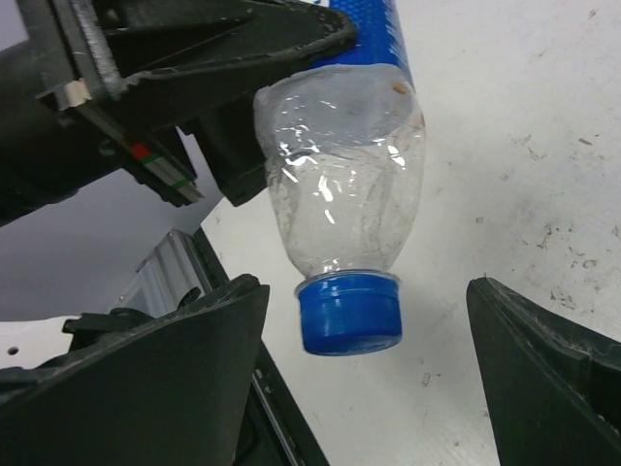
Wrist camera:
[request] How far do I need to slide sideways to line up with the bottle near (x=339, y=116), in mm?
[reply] Left 9 mm
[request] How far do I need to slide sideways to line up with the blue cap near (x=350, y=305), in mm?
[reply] Left 4 mm
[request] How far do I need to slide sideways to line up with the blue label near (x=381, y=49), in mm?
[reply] Right 6 mm
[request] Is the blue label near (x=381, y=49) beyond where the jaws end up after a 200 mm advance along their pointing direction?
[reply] No
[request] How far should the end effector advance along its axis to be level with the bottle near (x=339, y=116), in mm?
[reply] About 37 mm
